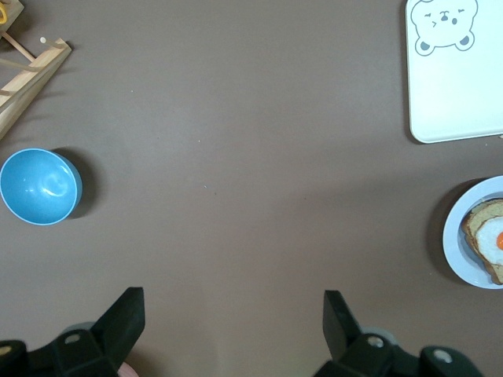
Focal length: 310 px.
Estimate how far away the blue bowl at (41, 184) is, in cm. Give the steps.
Real size ~ 13.4 cm
Opposite edges: (22, 219), (55, 153)
Apparent size = sqrt((55 - 22)**2 + (219 - 153)**2) = 74 px
Depth = focal length * real size / apparent size = 310 * 13.4 / 74 = 56.1 cm
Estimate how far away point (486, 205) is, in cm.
56.5
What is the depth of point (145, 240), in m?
0.59
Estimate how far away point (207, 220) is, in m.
0.59
